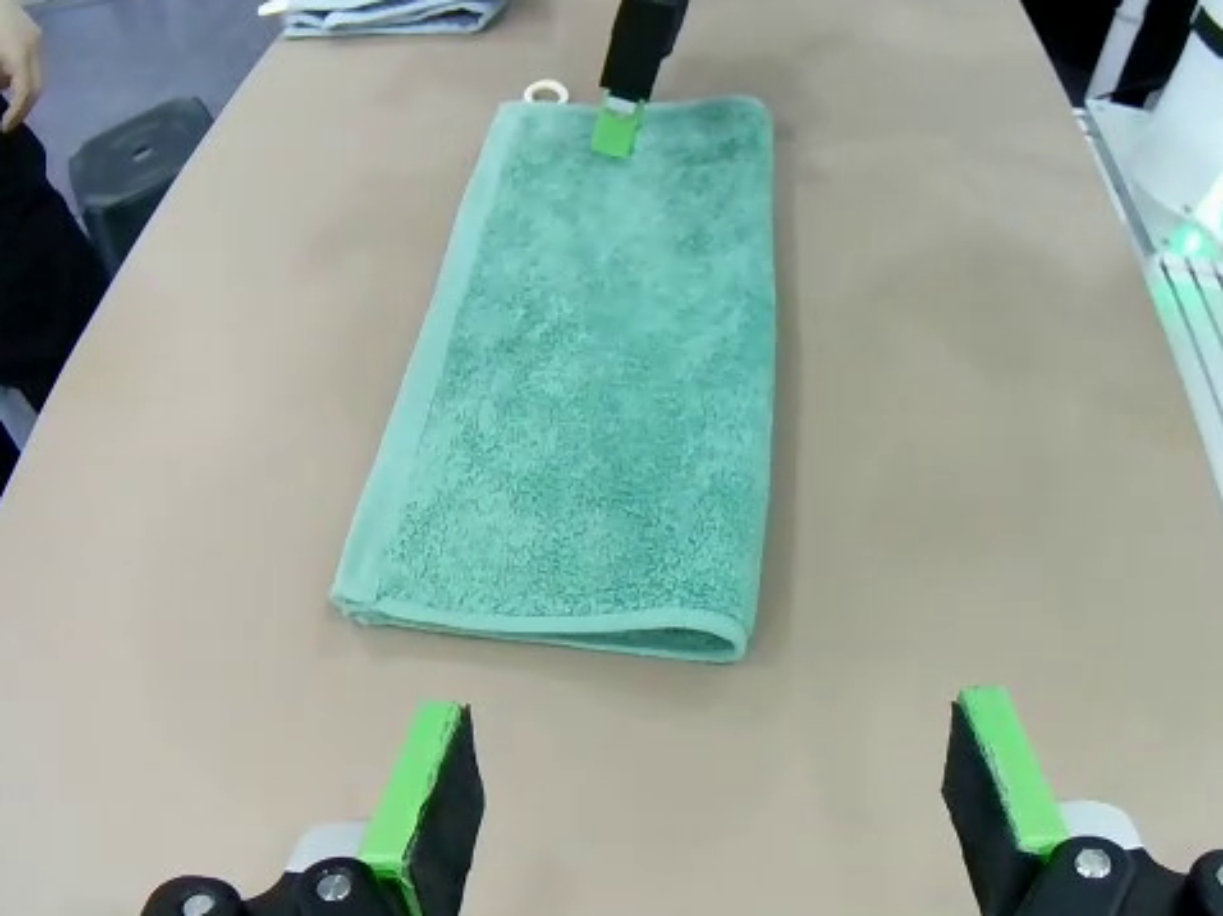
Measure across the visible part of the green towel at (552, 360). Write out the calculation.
True span ≈ 17.0 cm
Endpoints: (417, 345), (773, 385)
Span in the image = √((773 − 417)² + (385 − 345)²) = 358 px
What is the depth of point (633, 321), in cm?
44.2
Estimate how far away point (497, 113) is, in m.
0.538
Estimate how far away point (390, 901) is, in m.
0.092
